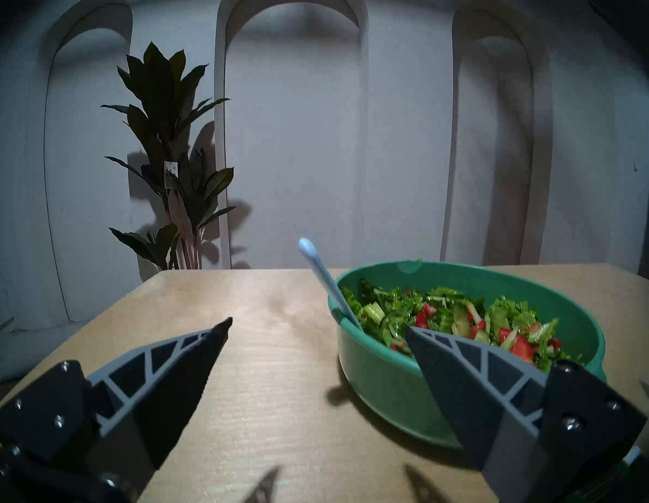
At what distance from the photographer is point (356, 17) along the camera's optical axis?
4.603 feet

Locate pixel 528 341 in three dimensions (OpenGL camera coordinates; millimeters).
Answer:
(165, -72, -193)

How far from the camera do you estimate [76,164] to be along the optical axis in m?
1.395

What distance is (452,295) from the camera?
29.4cm

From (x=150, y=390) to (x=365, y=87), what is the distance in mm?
1658

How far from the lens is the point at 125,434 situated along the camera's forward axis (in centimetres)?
5.0

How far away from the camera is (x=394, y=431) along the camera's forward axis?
18.4 centimetres

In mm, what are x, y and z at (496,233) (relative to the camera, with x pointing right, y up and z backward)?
(1249, 134, -1835)

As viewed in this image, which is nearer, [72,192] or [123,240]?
[123,240]

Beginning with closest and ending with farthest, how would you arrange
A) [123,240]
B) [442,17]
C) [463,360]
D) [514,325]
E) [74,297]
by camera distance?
[463,360], [514,325], [123,240], [442,17], [74,297]

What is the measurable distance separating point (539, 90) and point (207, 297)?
2395 millimetres

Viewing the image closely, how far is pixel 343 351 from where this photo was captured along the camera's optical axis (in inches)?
7.84

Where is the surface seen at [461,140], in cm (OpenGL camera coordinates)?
(89.7, 72.9, -165.9)

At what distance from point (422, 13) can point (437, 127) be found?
664mm

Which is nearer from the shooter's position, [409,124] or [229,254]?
[409,124]

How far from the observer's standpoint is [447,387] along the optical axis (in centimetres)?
8.1

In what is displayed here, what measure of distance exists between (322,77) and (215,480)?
1.769 meters

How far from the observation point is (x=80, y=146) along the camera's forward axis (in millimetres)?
1375

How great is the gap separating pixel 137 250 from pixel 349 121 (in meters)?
1.331

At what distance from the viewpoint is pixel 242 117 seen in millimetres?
1484

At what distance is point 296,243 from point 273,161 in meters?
0.513

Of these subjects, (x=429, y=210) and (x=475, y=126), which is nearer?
(x=429, y=210)

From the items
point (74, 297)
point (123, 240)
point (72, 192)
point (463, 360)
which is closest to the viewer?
point (463, 360)
